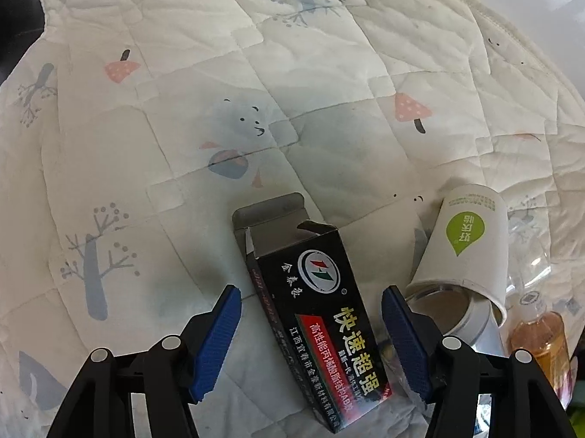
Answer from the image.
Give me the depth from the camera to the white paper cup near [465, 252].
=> Around 12 cm
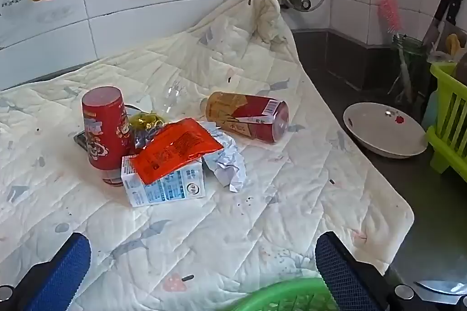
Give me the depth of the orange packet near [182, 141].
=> Around 37 cm
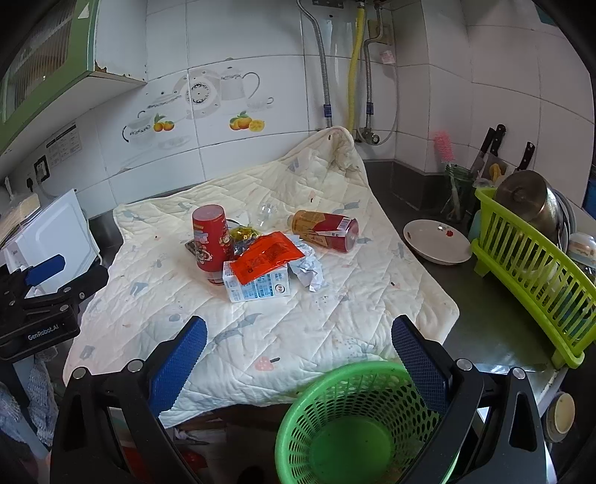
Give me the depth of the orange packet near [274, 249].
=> Around 37 cm
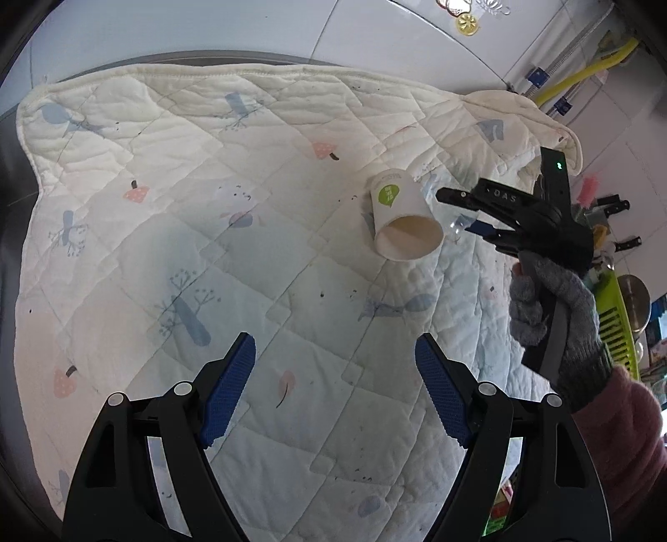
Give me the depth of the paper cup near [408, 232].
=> Around 27 cm
